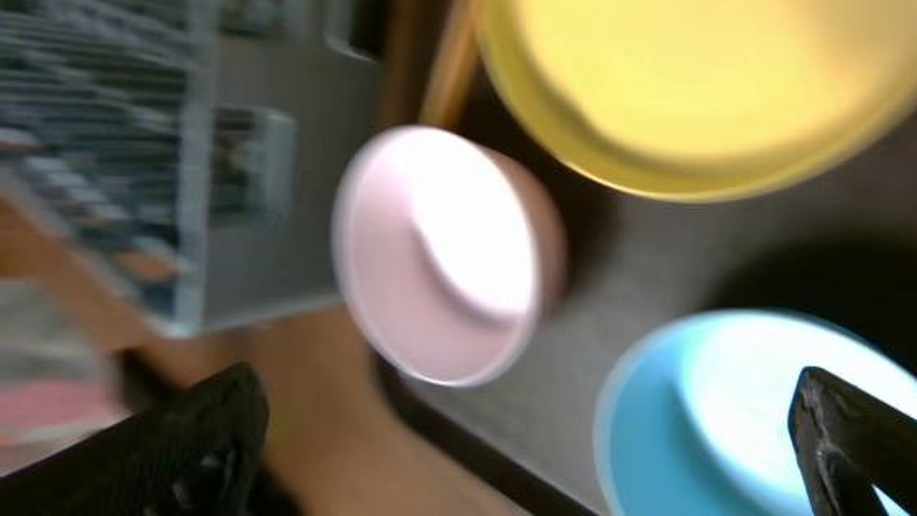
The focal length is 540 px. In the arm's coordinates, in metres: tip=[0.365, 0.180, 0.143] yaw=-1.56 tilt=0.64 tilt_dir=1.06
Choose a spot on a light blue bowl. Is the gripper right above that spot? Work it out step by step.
Light blue bowl: at (669, 475)
Where the gripper would land: (718, 265)
Offset right in the image ≈ -0.010 m
Offset up in the image ≈ -0.088 m
Image right, in the arm's axes = (cos(yaw), sin(yaw)) = (cos(-1.56), sin(-1.56)) = (0.011, -1.000)
Image up, in the arm's axes = (-sin(yaw), cos(yaw)) = (1.000, 0.011)
Move = offset right × image right + offset up × image up = -0.010 × (0.011, -1.000) + (-0.088) × (1.000, 0.011) = (-0.088, 0.009) m
New position = tip + move = (0.365, 0.180) + (-0.088, 0.009) = (0.277, 0.189) m
Length of the move = √((-0.088)² + 0.009²) = 0.088 m
Lined up (within 0.02 m)? 0.088 ≥ 0.02, so no
